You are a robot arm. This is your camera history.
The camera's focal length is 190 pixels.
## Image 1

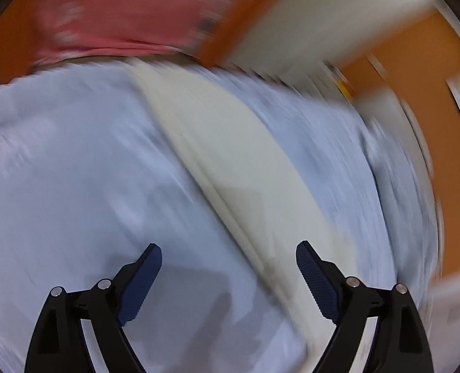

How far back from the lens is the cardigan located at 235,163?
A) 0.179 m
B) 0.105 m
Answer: A
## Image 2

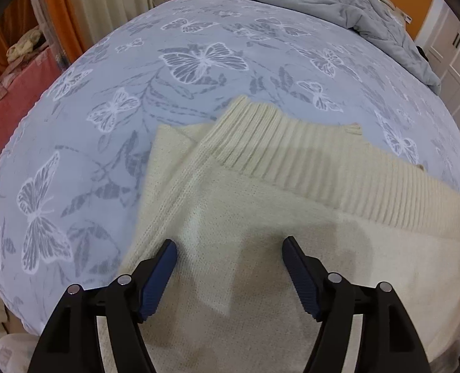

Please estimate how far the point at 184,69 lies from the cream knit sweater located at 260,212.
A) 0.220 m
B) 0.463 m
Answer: A
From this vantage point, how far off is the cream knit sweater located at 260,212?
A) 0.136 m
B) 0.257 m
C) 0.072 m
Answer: A
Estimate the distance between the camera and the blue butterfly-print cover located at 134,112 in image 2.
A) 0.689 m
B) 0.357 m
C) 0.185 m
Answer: C
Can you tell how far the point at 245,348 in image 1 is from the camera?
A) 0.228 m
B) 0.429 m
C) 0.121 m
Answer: C
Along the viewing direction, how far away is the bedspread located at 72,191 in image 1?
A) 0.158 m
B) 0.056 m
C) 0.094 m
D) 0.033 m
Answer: C
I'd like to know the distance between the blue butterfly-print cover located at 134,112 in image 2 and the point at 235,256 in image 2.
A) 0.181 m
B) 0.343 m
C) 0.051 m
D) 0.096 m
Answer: A
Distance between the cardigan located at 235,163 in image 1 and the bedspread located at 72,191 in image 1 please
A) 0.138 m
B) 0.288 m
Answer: A
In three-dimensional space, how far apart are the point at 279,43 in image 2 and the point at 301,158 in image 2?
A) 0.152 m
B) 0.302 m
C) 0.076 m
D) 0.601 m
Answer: B
